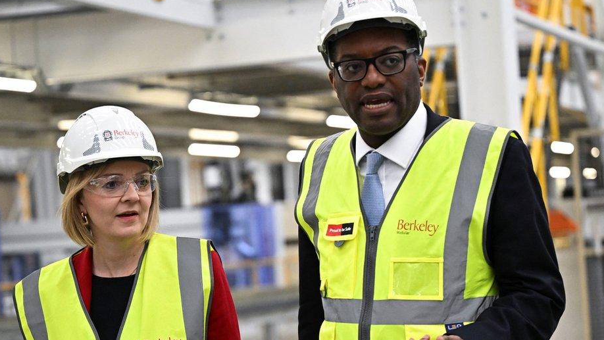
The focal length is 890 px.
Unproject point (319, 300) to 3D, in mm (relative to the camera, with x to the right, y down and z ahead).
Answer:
(52, 386, 2648)

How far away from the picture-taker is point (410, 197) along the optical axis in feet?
7.67

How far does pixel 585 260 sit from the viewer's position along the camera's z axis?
316 inches

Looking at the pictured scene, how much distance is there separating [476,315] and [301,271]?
1.97 ft

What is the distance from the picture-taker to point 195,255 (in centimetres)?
282

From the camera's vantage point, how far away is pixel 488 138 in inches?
91.7

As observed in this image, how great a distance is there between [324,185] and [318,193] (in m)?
0.03

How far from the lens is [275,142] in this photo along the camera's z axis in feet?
76.7

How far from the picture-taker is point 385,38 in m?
2.33

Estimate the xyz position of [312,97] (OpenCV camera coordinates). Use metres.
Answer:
(0.18, -1.18, 14.54)

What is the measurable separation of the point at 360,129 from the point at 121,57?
663 cm

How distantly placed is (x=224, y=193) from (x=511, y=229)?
22.8m

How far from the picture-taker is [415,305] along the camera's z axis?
2.27 metres

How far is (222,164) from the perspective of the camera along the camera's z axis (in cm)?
2804

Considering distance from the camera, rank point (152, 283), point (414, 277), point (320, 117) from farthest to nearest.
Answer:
point (320, 117) > point (152, 283) > point (414, 277)

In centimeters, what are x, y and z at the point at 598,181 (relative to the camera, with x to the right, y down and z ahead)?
(274, 11, 829)

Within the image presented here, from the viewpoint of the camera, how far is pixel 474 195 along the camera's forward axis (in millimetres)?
2250

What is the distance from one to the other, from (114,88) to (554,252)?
9756 millimetres

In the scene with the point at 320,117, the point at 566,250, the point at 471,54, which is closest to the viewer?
the point at 471,54

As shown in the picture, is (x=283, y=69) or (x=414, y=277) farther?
(x=283, y=69)

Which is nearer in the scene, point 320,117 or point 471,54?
point 471,54

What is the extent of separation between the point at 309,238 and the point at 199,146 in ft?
54.8

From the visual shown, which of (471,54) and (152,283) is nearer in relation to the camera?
(152,283)
